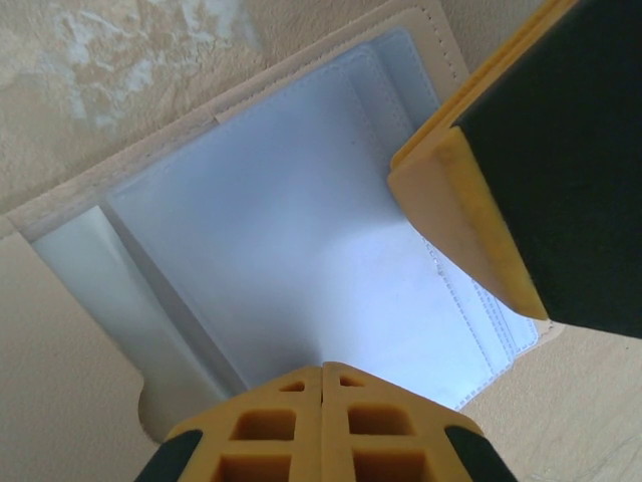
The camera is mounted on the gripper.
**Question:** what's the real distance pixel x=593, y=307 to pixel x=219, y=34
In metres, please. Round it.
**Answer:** 0.08 metres

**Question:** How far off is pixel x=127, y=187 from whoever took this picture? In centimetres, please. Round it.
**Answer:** 8 centimetres

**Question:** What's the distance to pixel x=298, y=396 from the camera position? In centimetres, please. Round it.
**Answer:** 8 centimetres

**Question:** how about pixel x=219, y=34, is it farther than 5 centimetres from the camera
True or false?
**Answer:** True

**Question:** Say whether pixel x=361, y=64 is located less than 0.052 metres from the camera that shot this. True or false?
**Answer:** False

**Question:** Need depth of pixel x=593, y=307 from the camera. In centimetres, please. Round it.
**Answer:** 6 centimetres

